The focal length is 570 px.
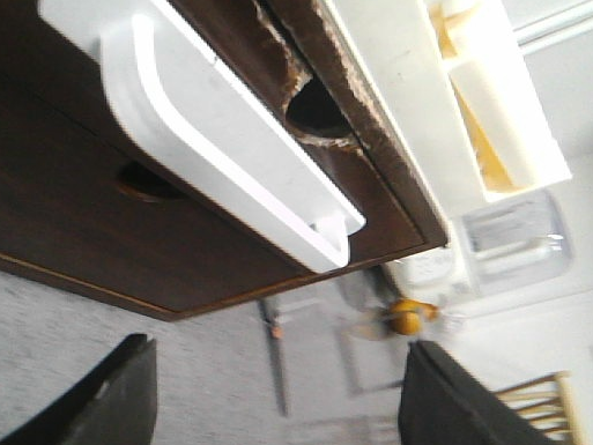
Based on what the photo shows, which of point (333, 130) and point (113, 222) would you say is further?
point (113, 222)

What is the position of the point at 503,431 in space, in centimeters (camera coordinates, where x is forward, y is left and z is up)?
(8.0, -2.9, -2.9)

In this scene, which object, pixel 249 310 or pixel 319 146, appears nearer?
pixel 319 146

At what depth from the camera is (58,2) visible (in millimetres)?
150

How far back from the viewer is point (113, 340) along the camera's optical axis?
35.7cm

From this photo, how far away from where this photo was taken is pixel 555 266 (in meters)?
1.224

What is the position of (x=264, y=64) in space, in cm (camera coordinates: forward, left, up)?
(18.6, 1.1, 5.2)

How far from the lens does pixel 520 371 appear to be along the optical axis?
133.8cm

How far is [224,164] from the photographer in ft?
0.593

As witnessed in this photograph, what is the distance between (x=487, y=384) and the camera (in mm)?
1353

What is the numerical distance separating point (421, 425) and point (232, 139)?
0.136m

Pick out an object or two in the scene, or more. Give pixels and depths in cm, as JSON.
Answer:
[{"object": "drawer", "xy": [20, 170], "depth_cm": 21.9}]

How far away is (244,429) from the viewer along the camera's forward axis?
475 mm

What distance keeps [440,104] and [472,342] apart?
1.252m

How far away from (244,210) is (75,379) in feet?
0.591

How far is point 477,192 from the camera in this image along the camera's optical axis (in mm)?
319

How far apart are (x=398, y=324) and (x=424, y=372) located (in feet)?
3.335
